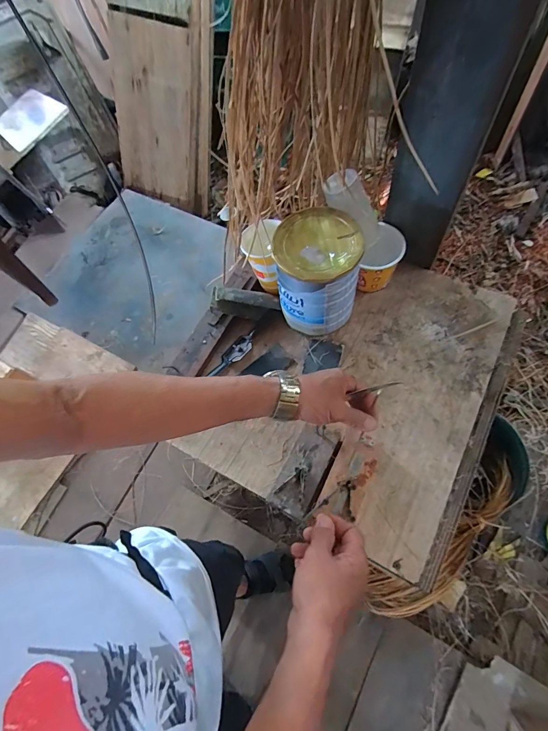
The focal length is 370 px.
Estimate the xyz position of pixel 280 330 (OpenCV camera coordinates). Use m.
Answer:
(0.012, -0.061, 0.649)

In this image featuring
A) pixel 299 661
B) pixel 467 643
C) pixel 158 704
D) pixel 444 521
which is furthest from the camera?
pixel 467 643

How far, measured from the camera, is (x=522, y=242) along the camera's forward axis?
1.758m

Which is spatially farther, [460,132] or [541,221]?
[541,221]

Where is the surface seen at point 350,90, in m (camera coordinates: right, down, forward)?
(0.092, -0.332, 0.446)

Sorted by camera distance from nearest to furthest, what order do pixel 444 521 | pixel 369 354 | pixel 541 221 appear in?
pixel 444 521 → pixel 369 354 → pixel 541 221

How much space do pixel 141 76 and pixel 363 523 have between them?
77.13 inches

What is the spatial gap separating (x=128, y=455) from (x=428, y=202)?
128.6 cm

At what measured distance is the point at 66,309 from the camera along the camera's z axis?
1658 mm

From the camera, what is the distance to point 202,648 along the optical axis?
1.327 feet

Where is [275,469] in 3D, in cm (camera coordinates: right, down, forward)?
(0.2, 15.6, 55.3)

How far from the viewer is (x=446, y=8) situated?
1.153ft

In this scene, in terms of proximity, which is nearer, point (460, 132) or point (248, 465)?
point (460, 132)

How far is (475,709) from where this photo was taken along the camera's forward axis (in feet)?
3.326

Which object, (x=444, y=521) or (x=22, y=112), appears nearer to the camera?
(x=444, y=521)

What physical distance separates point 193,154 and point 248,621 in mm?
1959

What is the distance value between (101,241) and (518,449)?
189.1cm

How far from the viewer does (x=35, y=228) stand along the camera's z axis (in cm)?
206.6

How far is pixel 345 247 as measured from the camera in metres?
0.512

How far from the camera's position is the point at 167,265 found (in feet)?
5.542

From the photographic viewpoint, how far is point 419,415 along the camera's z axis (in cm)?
56.4

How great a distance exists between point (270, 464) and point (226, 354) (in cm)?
20.1

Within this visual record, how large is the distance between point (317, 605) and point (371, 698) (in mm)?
1058
